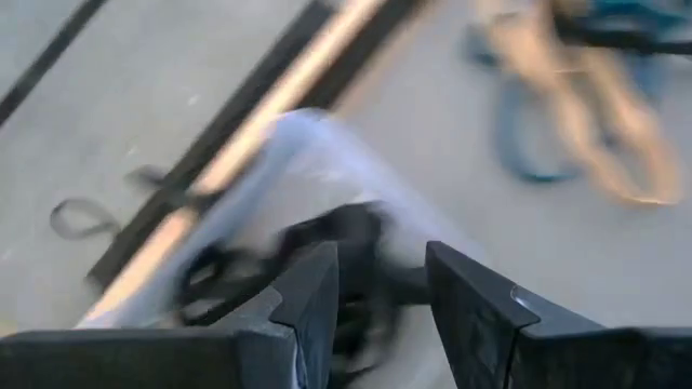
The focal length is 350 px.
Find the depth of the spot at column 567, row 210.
9.1 inches
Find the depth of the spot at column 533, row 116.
9.5 inches
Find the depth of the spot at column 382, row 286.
8.3 inches
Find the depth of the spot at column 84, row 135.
48.4 inches
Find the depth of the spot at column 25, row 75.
50.8 inches
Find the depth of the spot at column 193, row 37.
48.8 inches
